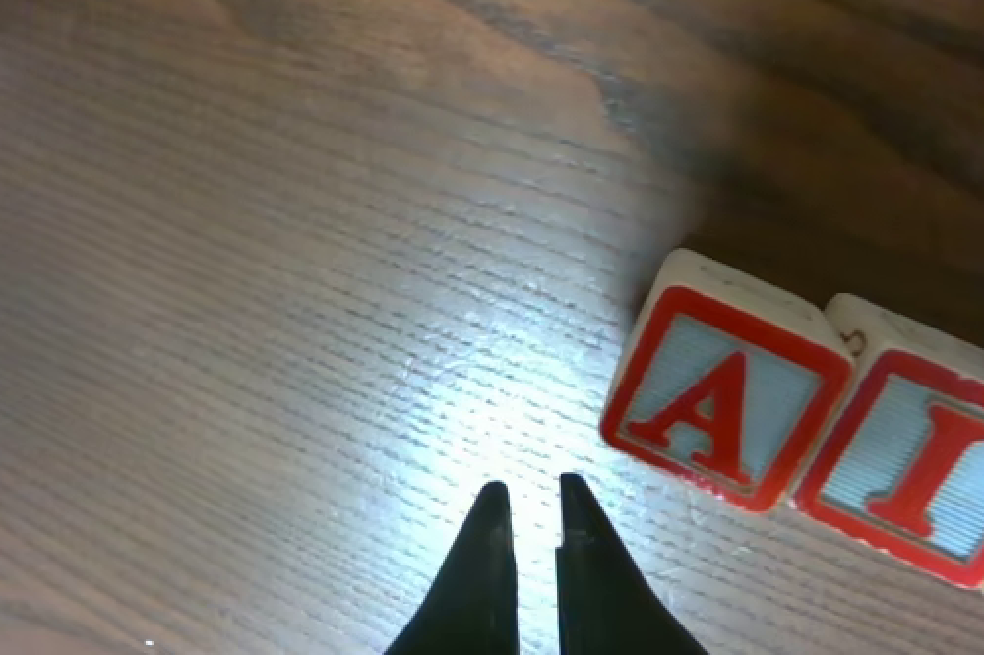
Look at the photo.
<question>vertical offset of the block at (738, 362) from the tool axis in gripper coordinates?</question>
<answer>up: 2.4 centimeters</answer>
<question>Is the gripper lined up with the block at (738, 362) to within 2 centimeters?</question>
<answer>no</answer>
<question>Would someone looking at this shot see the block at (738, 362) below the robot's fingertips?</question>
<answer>no</answer>
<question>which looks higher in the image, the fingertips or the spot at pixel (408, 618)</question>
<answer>the fingertips</answer>
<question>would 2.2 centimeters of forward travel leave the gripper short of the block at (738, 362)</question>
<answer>no</answer>
